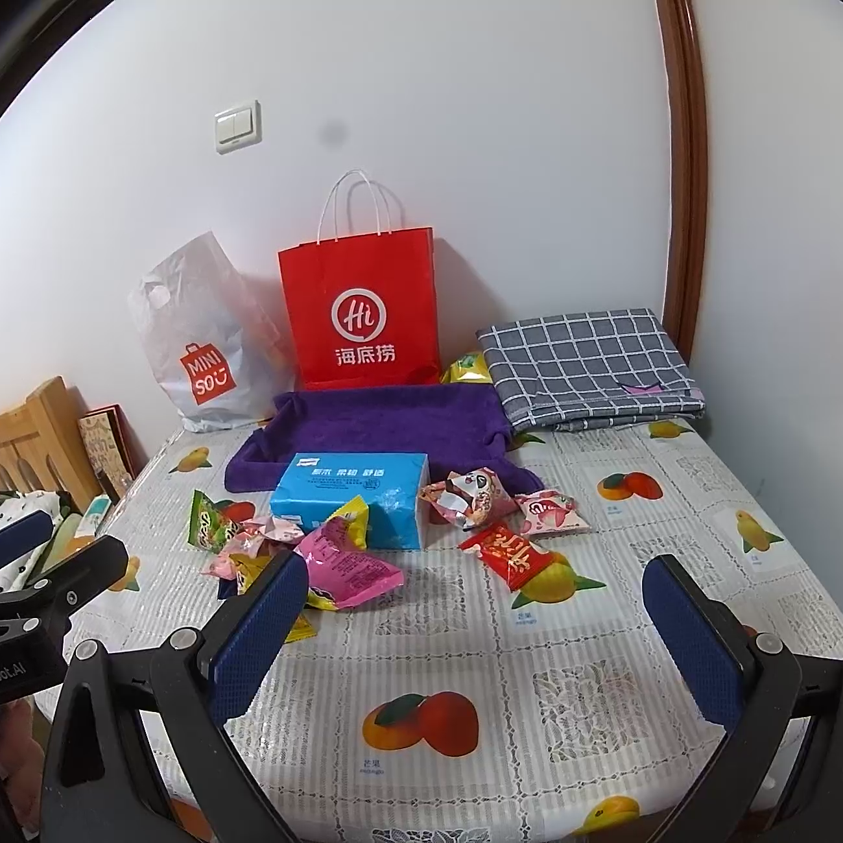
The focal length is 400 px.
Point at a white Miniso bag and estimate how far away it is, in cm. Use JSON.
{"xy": [213, 346], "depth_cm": 50.8}
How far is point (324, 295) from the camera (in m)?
0.534
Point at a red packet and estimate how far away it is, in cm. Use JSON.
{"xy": [500, 548], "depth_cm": 35.1}
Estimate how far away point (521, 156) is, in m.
0.543
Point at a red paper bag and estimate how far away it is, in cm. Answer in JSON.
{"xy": [360, 297], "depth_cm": 54.1}
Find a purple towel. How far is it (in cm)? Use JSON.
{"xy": [451, 423], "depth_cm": 57.6}
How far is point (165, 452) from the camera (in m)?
0.537
